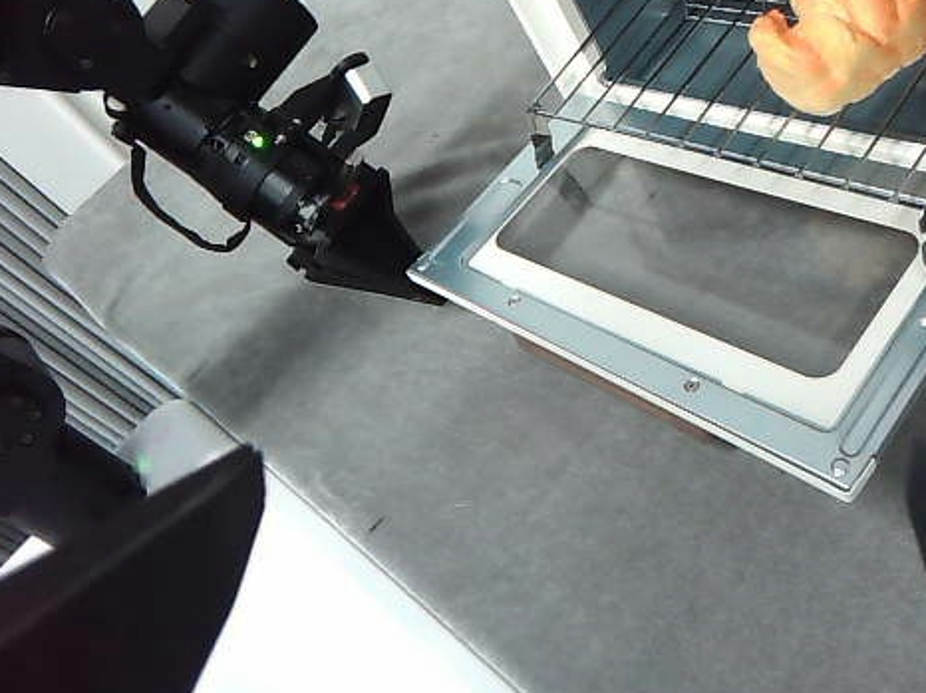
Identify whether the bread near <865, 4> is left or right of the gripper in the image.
Right.
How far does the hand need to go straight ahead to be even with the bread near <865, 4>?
29.9 cm from the fingertips.
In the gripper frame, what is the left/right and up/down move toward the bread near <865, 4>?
Move 12.3 cm to the right and 3.2 cm up.
